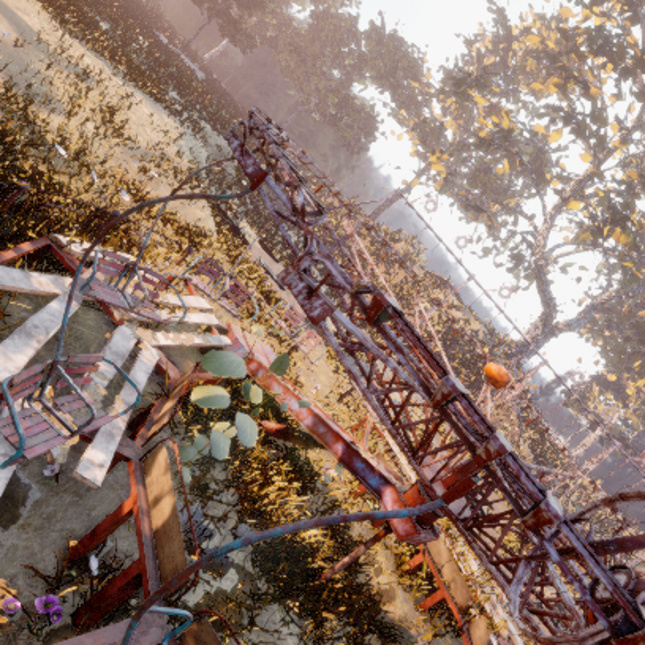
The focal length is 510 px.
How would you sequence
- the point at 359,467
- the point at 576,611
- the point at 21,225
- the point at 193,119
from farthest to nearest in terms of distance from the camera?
1. the point at 193,119
2. the point at 21,225
3. the point at 359,467
4. the point at 576,611

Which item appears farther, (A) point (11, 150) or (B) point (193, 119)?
(B) point (193, 119)

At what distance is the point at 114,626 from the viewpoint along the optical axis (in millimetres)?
4047

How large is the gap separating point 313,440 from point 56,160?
7181 mm

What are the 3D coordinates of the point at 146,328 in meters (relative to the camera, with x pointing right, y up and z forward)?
(-2.83, -0.09, 8.35)

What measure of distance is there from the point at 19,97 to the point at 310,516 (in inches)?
420

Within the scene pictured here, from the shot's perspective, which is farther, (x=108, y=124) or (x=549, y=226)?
(x=549, y=226)

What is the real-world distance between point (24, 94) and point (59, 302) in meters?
7.44

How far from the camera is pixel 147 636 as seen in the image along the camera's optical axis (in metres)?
4.20

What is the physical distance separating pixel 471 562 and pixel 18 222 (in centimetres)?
1101

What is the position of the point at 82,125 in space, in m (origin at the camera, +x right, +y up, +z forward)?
(-5.85, 4.85, 12.73)

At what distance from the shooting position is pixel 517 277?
46054 mm

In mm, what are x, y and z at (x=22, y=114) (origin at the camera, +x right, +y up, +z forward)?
(-5905, 4125, 10318)

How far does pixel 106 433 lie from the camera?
5357 mm

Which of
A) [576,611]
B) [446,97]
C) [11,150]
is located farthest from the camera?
[446,97]

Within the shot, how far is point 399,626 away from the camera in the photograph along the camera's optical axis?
901cm

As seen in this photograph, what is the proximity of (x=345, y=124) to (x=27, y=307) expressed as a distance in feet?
187

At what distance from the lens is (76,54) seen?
15.7m

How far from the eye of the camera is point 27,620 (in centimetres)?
462

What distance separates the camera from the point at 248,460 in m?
8.01

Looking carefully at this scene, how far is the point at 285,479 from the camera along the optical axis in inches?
357

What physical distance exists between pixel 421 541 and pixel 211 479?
2.95 m

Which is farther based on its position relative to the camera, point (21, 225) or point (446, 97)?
point (446, 97)
